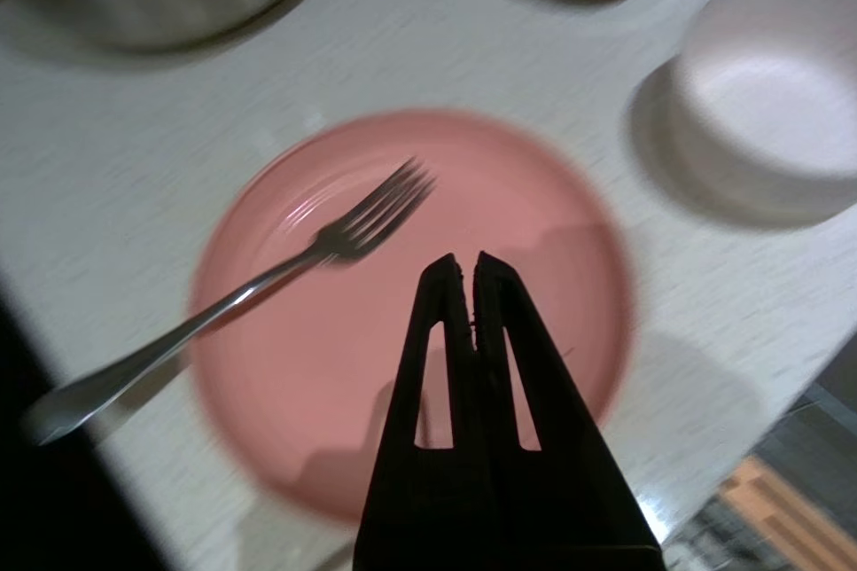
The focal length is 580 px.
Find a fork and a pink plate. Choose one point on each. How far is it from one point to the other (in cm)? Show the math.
Fork: pixel (237, 294), depth ~ 26.9 cm
Pink plate: pixel (343, 387), depth ~ 24.9 cm
Difference across the image ~ 6.6 cm
Depth difference = 26.9 - 24.9 = 2.0 cm
Straight-line distance = sqrt(difference across the image**2 + depth difference**2) = sqrt(6.6**2 + 2.0**2) = 6.9 cm
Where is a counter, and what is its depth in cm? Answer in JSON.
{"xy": [113, 191], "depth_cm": 31.3}
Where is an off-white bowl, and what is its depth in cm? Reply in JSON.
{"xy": [814, 105], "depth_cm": 27.0}
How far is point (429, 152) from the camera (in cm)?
28.3
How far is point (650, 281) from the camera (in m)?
0.257
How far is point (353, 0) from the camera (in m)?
0.348
